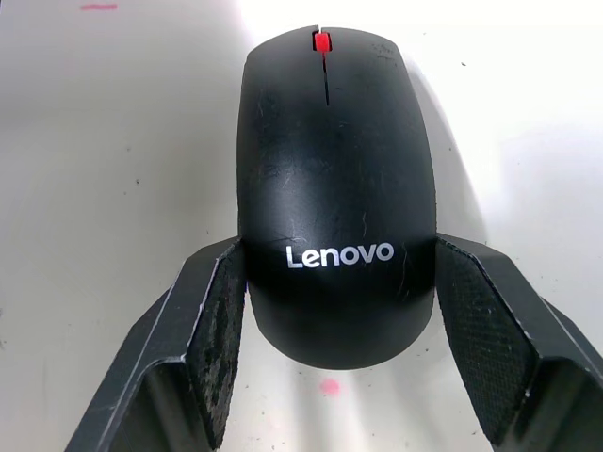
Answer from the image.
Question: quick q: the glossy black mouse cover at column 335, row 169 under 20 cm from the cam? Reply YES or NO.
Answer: YES

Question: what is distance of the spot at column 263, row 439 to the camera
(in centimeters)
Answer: Approx. 11.3 cm

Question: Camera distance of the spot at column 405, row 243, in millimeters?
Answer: Approx. 87 mm

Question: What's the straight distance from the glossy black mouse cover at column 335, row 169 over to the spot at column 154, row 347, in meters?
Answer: Approx. 0.057 m

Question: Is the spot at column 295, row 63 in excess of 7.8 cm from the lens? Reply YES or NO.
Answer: YES

